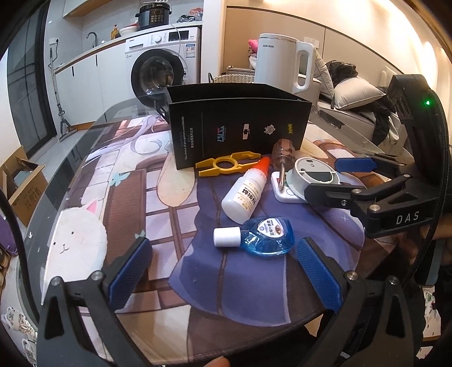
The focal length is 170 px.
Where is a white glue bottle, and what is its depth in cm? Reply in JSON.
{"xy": [239, 203], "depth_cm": 12.6}
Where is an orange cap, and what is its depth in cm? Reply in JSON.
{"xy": [262, 165], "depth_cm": 16.9}
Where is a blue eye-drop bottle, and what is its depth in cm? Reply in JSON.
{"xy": [264, 236], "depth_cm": 10.9}
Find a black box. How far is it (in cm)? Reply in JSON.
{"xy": [214, 120], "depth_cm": 16.3}
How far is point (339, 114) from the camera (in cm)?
96.4
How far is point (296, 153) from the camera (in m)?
0.226
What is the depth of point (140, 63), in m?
0.943
